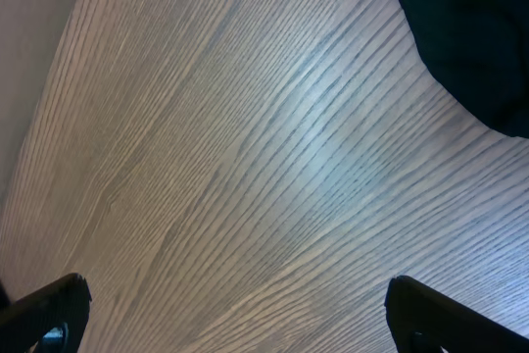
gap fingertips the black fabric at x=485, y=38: 10 inches
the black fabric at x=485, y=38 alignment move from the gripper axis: right 7 inches, up 3 inches
